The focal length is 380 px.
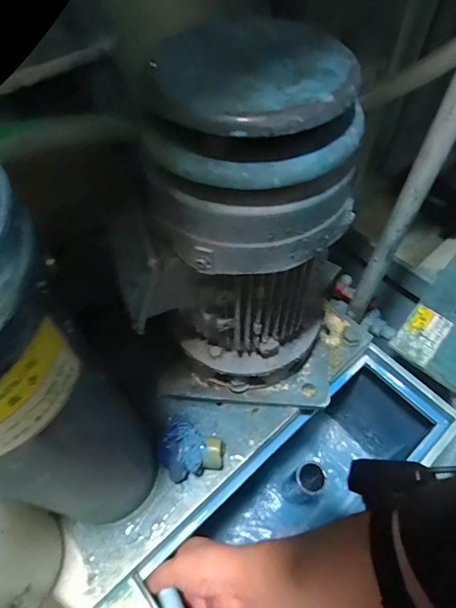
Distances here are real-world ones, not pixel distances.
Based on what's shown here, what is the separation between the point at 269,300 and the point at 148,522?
28.1 cm

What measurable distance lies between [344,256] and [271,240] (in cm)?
53.5

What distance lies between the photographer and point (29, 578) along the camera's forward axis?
13.82 inches

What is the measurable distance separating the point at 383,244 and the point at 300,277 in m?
0.17

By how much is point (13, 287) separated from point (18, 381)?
0.05 metres

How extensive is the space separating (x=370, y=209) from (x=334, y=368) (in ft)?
1.45

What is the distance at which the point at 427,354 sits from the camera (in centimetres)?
55.5

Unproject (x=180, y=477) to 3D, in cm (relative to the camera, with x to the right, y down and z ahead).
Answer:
(-5.4, 19.5, 43.3)

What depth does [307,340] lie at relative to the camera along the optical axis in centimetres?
47.0

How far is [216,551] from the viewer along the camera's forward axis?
409 millimetres

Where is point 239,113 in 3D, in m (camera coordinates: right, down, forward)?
(0.006, -0.109, 0.220)

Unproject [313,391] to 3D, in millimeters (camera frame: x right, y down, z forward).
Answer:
(111, 113, 498)

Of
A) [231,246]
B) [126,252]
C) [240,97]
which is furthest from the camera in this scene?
[126,252]

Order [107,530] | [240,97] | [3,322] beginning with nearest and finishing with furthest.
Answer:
[3,322], [240,97], [107,530]

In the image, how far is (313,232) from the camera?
29.0 centimetres

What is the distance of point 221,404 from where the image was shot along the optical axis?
499mm

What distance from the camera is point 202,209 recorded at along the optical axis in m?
0.26

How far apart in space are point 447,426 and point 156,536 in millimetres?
385

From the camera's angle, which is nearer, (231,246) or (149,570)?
(231,246)

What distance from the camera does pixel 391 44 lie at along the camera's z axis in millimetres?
513

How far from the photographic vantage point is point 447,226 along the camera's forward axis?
81.0 cm

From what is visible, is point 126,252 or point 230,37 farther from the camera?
point 126,252

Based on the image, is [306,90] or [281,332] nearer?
[306,90]
